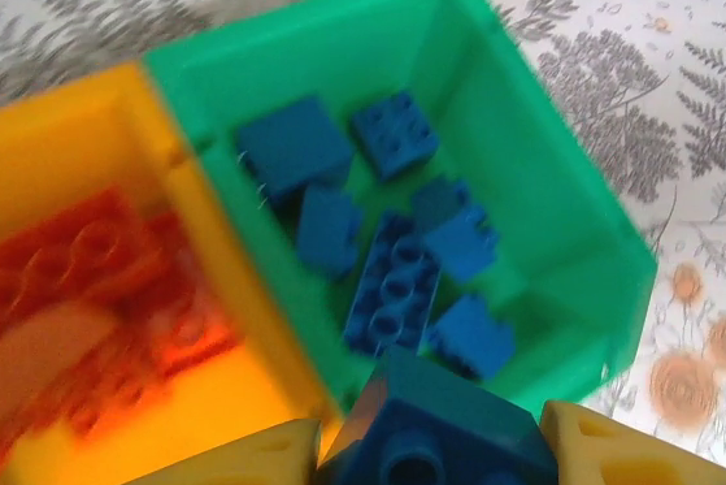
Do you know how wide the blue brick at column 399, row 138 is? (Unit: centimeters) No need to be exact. 3 centimeters.
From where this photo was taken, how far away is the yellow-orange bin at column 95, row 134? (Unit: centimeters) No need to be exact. 16 centimeters.
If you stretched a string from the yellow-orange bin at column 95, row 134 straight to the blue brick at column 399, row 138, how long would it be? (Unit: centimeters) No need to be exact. 12 centimeters.
